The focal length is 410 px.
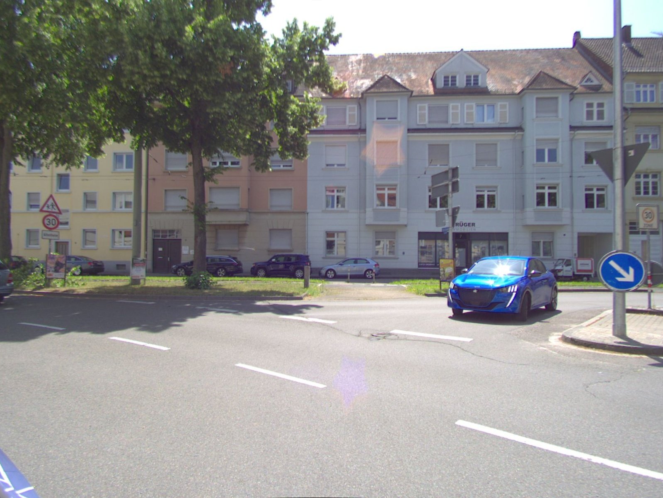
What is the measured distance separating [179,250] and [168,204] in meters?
3.64

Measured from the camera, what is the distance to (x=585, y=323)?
8677mm

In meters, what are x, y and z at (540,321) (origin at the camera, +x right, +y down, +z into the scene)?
(4.38, 1.46, 8.79)

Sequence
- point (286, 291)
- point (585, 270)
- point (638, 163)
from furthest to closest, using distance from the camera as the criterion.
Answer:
point (638, 163) → point (585, 270) → point (286, 291)

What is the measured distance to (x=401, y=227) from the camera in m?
31.6

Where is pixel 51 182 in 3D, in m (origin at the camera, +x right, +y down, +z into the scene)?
(-22.96, -5.26, 33.13)

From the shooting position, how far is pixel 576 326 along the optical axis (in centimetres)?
808

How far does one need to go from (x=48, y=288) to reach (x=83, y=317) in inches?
275

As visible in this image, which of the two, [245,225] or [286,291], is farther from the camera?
[245,225]

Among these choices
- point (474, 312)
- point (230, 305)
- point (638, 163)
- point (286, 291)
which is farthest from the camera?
point (638, 163)

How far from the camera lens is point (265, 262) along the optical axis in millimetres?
27664

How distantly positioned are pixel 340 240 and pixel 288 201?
7992 millimetres

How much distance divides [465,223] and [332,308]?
76.0 ft

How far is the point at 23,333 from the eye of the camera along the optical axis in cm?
723

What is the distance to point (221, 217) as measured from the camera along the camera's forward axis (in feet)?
103

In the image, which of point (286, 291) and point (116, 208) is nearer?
point (286, 291)

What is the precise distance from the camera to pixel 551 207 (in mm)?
30347

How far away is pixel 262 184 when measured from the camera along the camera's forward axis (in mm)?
32215

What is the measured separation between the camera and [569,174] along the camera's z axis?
3104 cm

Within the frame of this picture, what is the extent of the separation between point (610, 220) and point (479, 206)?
9409 mm

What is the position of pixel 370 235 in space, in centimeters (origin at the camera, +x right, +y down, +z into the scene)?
(299, -101, 3173)

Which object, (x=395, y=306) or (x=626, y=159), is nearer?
(x=395, y=306)

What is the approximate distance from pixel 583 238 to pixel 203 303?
3478 cm
